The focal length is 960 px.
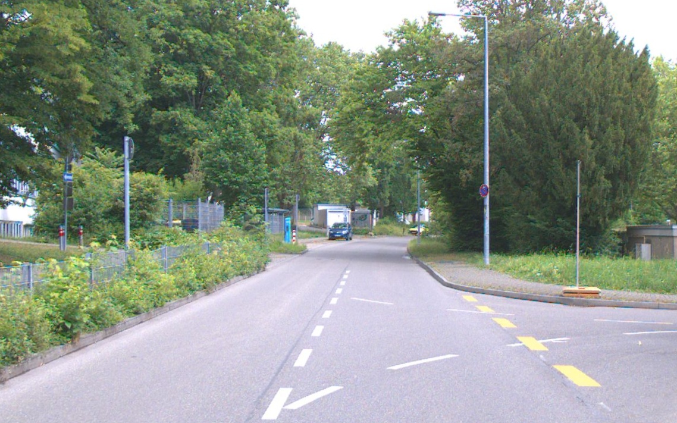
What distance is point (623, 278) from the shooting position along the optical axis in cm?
2418

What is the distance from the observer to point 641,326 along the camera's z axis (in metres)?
16.2

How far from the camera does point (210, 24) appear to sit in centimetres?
6710

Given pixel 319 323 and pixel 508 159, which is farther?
pixel 508 159

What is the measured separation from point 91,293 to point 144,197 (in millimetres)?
31463

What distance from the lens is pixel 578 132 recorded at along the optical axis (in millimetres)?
33647

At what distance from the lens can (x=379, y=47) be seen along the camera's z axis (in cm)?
4594

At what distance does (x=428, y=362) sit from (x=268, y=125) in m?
58.6

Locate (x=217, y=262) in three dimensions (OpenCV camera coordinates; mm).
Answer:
(-2681, 1085, 21532)

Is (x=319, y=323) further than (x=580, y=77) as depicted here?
No

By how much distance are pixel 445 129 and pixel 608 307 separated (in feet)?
93.3

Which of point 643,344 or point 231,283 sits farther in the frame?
point 231,283

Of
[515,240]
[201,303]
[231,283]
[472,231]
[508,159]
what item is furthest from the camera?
[472,231]

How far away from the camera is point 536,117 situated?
115 feet

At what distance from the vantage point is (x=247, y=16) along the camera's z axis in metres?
69.6

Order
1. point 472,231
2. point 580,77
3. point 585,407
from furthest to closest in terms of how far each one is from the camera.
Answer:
point 472,231, point 580,77, point 585,407

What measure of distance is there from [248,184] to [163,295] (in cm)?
4062

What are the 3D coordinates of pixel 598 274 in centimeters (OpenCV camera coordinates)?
(673, 156, 2451)

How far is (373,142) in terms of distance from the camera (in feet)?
146

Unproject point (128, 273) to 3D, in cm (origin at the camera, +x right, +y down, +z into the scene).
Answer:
(-336, 95, 1569)

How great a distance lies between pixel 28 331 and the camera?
10.1m

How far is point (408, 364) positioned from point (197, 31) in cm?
6037

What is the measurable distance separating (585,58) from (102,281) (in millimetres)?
25860
